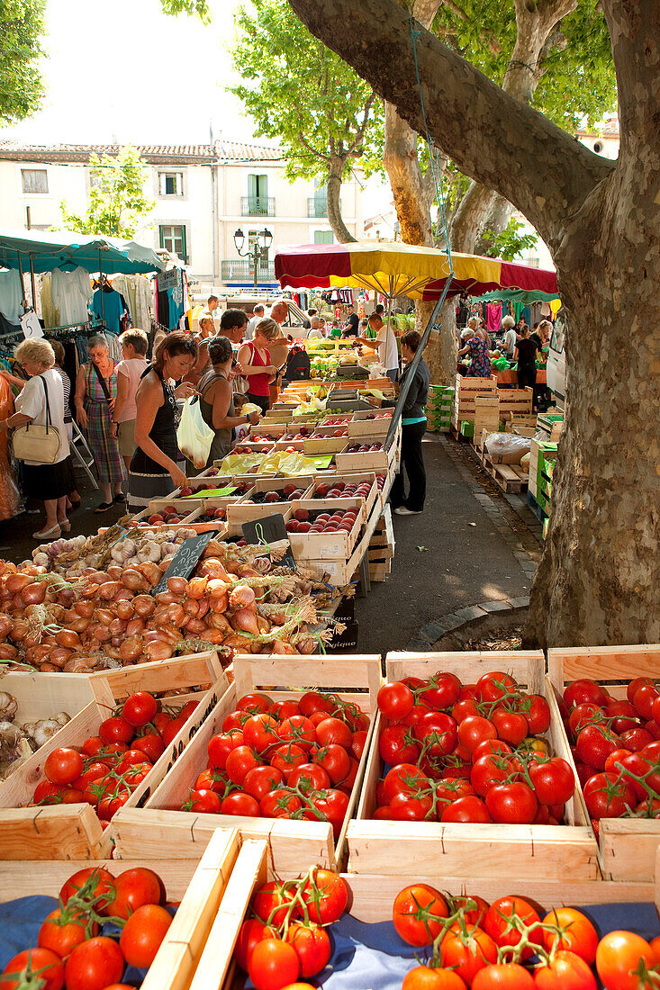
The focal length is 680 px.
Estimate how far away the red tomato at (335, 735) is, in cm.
221.7
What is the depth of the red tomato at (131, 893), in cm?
163.2
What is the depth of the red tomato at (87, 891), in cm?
164.7
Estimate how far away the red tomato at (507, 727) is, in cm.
215.8
